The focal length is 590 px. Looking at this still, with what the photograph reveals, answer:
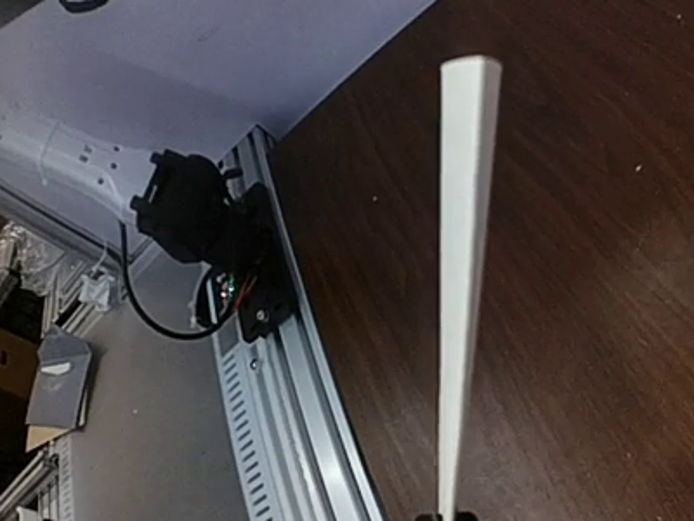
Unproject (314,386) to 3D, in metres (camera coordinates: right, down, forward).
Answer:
(-0.028, 0.106, 0.491)

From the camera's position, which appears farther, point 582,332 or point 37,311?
point 37,311

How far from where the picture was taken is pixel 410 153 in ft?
1.76

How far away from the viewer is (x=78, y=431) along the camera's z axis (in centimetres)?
74.5

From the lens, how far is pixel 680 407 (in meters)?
0.29

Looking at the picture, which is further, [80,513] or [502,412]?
[80,513]

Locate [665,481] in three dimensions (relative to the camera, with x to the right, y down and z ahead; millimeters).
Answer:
(173, 128, 280)

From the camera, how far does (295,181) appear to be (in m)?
0.64

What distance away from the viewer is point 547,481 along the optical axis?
0.33 metres

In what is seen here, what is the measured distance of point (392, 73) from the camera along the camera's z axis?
61.6 cm

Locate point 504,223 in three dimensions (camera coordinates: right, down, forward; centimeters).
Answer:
(11.9, -2.8, 43.4)

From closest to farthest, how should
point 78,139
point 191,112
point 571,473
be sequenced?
point 571,473 → point 78,139 → point 191,112

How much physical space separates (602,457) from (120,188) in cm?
43.5

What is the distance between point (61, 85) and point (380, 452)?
1.796 ft

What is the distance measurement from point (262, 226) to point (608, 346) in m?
0.39

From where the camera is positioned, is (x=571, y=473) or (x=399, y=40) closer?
(x=571, y=473)

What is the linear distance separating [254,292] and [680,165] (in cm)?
40.5

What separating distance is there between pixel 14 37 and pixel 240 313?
1.358 feet

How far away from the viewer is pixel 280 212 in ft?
2.09

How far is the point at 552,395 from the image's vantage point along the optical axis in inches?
13.82

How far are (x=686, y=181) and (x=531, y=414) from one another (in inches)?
7.35

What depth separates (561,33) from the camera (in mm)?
479

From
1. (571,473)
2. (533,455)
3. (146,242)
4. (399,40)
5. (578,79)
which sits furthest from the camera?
(146,242)
